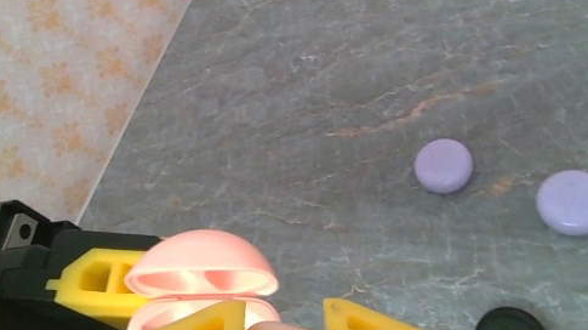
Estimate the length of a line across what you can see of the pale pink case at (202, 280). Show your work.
Actual size: about 4.7 cm
Endpoints: (129, 287), (274, 274)
Apparent size = sqrt((274 - 129)^2 + (287 - 274)^2) = 146 px
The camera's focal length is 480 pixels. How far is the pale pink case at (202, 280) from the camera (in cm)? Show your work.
Depth = focal length * actual size / apparent size = 480 * 4.7 / 146 = 15.5 cm
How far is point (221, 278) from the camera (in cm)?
14.8
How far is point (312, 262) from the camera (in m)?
0.454
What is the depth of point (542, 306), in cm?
33.9
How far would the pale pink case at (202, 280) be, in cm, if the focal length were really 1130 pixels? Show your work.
Depth = focal length * actual size / apparent size = 1130 * 4.7 / 146 = 36.4 cm
